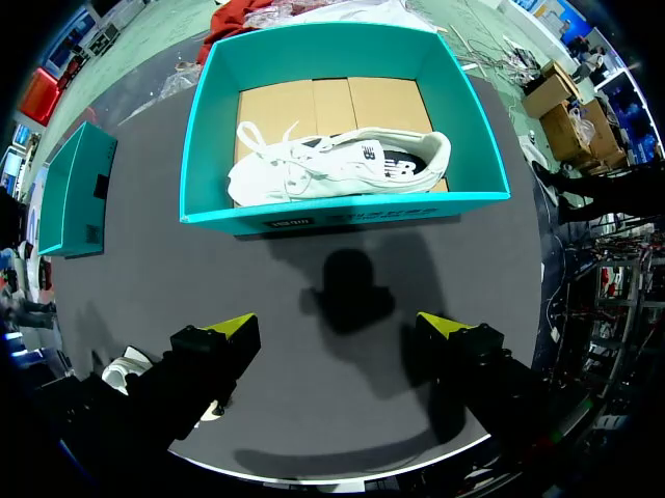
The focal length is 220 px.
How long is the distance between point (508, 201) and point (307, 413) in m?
0.561

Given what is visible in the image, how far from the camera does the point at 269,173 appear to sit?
0.254 meters

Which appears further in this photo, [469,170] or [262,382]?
[262,382]

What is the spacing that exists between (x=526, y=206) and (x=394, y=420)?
52.0cm

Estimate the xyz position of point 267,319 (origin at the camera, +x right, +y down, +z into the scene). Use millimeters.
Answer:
(-107, 123, 311)

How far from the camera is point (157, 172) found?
320 mm

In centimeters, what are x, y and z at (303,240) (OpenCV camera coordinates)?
(-4.9, 0.2, 32.2)

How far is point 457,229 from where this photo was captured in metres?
0.335

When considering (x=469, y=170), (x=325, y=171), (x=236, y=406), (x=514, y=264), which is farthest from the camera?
(x=514, y=264)

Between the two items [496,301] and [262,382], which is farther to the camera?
[496,301]

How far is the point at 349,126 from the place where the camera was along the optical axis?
335 millimetres

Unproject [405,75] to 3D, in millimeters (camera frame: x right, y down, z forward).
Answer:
(136, -326, 334)

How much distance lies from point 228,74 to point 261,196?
245 mm

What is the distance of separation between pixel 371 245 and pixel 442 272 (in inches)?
5.04

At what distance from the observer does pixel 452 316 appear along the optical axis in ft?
1.062

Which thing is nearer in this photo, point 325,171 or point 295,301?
point 325,171

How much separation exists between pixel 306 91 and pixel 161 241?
38.2 centimetres

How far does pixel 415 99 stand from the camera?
345mm

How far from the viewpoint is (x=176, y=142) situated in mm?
326

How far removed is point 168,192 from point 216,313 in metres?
0.241

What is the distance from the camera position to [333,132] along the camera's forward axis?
333mm

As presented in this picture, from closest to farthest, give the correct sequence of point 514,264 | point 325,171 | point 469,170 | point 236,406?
point 325,171 < point 469,170 < point 236,406 < point 514,264

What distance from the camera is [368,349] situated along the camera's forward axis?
31.4cm
